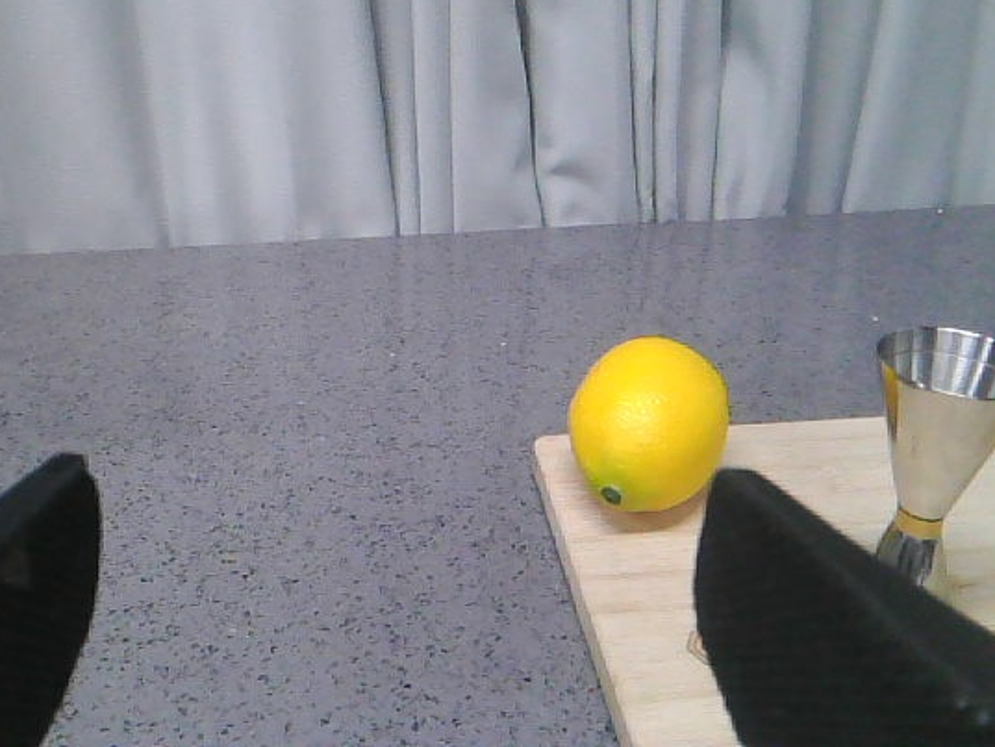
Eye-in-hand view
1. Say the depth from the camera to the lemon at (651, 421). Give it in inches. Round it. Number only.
15
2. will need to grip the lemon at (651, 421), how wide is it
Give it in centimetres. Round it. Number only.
7
